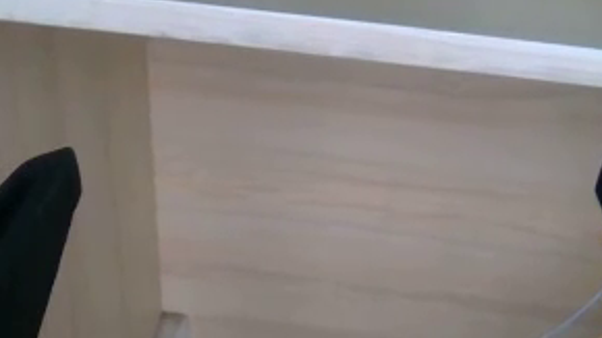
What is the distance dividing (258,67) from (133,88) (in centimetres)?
14.9

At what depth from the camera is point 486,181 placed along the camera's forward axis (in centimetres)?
87.7

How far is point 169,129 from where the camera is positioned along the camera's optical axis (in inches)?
34.01

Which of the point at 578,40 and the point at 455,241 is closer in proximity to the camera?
the point at 578,40

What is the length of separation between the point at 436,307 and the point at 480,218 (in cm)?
17.8

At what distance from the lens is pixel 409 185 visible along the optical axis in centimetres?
88.9

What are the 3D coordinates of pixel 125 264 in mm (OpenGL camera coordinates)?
(-218, -120, -826)

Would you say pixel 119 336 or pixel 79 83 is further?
pixel 119 336

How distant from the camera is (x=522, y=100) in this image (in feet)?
2.654

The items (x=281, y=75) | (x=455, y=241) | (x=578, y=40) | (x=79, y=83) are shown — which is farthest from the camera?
(x=455, y=241)

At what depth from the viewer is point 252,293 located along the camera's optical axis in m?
1.023

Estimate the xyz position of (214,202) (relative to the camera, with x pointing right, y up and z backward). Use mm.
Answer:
(-118, -47, -927)

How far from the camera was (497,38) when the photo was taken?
0.298 meters

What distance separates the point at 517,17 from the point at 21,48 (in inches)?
13.88

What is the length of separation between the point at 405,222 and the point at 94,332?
17.15 inches

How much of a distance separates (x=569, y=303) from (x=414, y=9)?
799 millimetres

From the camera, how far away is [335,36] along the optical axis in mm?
304

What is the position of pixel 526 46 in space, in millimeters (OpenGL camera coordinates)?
(101, 54, -299)

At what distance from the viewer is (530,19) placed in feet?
1.048

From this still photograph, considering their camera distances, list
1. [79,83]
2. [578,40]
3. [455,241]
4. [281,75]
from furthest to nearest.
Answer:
[455,241] > [281,75] > [79,83] > [578,40]

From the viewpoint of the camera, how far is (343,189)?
0.901 meters

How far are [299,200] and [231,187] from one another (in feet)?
0.312

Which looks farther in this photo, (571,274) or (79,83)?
(571,274)
